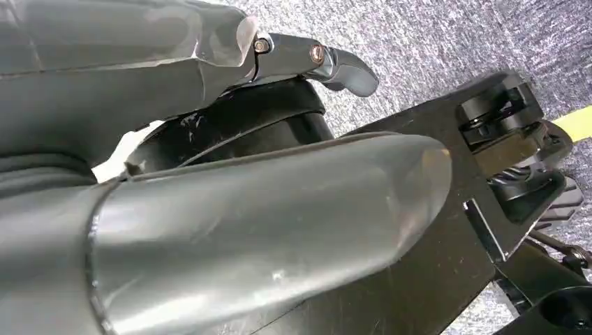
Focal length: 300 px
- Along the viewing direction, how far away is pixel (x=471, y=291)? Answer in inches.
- That's 5.3 in.
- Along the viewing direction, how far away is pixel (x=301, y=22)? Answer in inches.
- That's 28.0 in.
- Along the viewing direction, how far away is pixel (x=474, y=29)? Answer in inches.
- That's 19.9 in.
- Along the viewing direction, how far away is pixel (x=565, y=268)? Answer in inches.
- That's 10.4 in.
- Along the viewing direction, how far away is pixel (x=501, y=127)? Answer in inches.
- That's 6.9 in.
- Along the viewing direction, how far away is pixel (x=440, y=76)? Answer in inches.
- That's 22.1 in.
